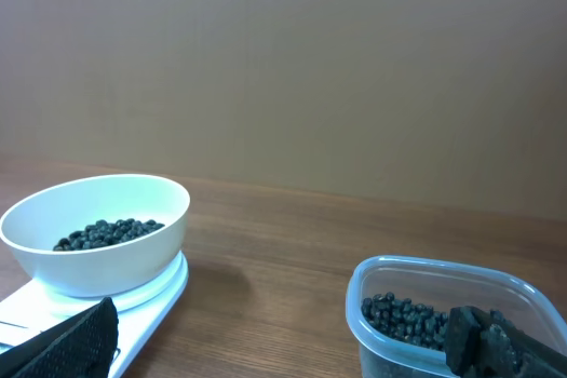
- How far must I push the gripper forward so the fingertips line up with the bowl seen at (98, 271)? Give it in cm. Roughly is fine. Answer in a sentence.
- Along the gripper's pointing direction, the bowl seen at (98, 271) lies ahead of the fingertips by 16 cm.
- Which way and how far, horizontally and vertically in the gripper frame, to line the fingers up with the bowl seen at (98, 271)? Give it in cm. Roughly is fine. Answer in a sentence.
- To center the bowl seen at (98, 271) on the tool axis, the gripper moves 16 cm left and 11 cm down.
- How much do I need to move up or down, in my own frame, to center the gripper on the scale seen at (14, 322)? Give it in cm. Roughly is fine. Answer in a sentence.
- Seen from the wrist camera, the scale sits off the gripper axis vertically, at 16 cm down.
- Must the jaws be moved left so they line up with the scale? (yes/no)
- Yes.
